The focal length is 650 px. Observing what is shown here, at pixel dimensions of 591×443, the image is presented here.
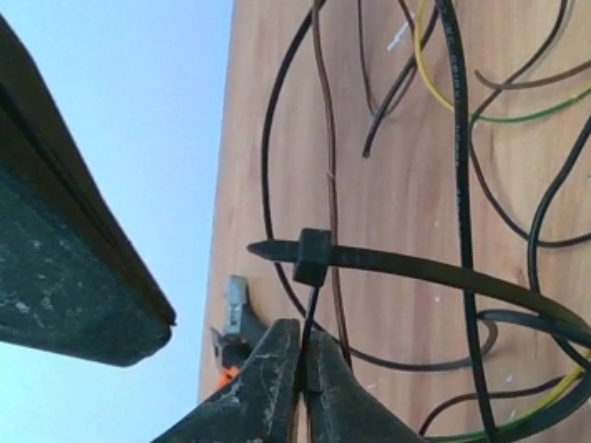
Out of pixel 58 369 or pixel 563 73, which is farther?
pixel 58 369

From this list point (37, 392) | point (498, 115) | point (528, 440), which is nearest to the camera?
point (528, 440)

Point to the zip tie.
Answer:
(311, 254)

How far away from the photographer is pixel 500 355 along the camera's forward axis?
7.91 inches

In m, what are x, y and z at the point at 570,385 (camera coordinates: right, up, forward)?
(0.073, -0.044, 0.169)

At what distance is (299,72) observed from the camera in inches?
17.96

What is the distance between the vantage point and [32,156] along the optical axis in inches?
4.57

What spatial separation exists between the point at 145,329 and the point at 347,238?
0.713ft

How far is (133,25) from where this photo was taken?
71.7 centimetres

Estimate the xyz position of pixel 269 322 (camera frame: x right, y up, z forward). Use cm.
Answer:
(-1.8, -7.0, 44.2)

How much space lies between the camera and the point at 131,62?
0.71 metres

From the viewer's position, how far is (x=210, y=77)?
733 millimetres

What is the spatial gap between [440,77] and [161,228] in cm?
46.6

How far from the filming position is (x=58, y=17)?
2.267ft

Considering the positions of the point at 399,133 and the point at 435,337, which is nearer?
the point at 435,337

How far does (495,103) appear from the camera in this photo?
0.733 feet

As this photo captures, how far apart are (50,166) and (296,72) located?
0.36 metres
